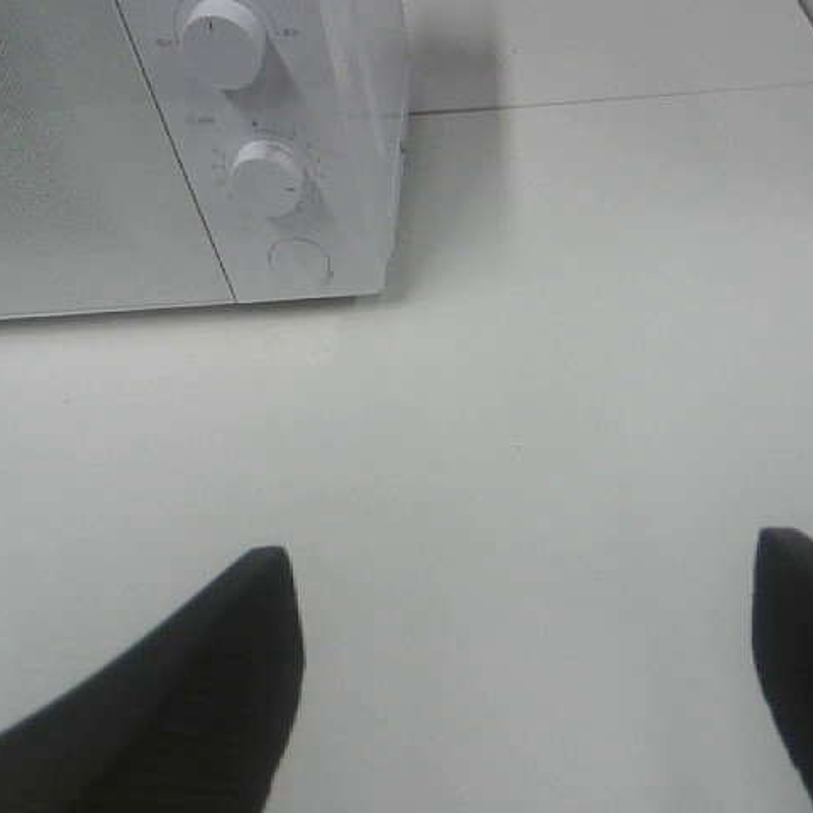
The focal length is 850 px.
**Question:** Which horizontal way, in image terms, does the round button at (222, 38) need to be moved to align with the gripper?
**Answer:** Right

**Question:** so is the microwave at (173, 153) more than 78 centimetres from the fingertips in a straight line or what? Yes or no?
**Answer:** No

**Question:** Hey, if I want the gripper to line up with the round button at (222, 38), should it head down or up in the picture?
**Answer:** Up

